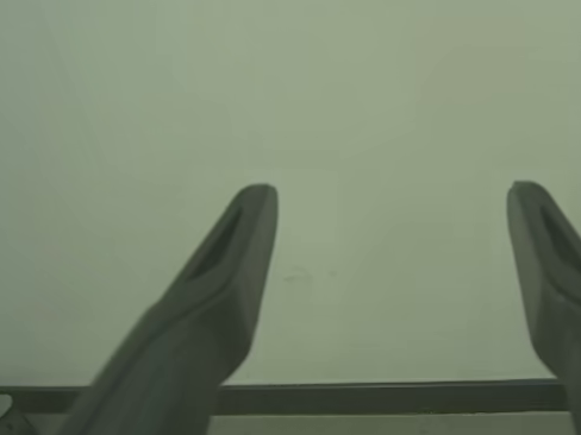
the spot at pixel (355, 143) distance from viewpoint: 21 inches
the spot at pixel (535, 96) z distance from camera: 18 inches
more remote of the spot at pixel (235, 289) and the spot at pixel (150, 80): the spot at pixel (150, 80)
the spot at pixel (122, 409) distance to camera: 3 inches
estimated depth of the spot at pixel (182, 5): 20 inches
